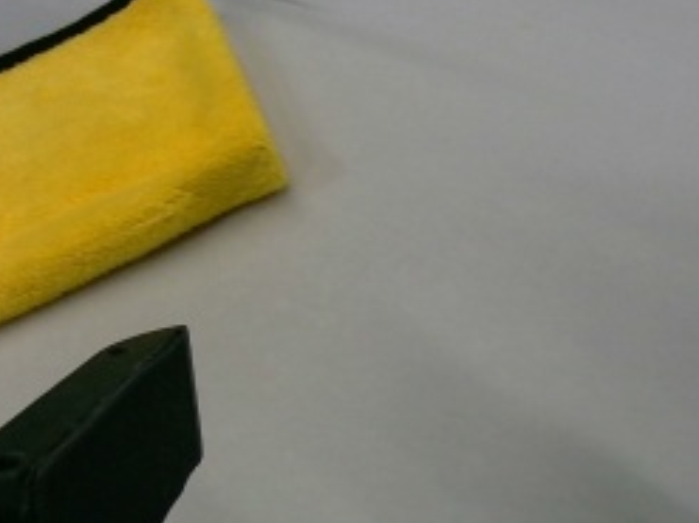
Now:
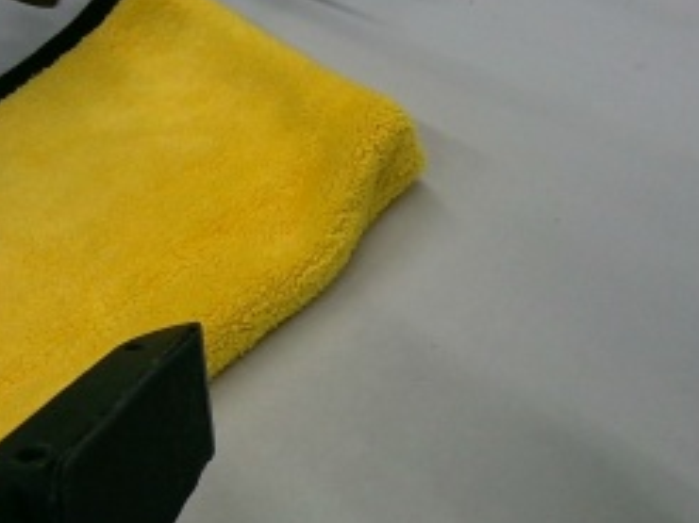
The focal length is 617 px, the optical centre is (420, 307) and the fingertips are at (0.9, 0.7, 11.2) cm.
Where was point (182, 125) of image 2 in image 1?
[133, 99]
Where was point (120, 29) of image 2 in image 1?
[138, 13]
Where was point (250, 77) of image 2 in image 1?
[193, 73]
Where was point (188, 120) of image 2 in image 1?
[140, 96]
